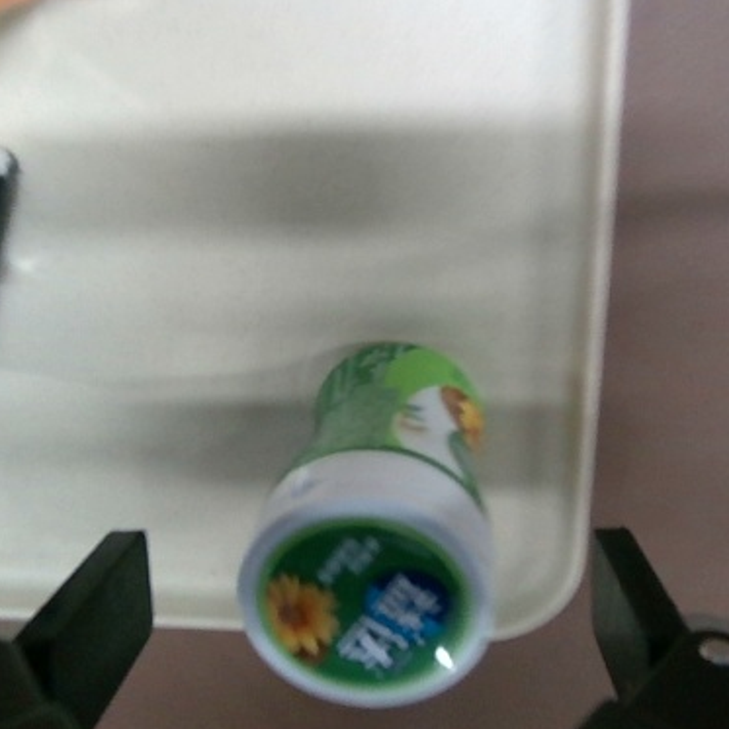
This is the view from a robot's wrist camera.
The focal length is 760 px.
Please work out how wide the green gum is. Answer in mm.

about 49 mm

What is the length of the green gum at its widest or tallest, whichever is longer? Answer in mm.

about 95 mm

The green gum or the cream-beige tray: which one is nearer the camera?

the green gum

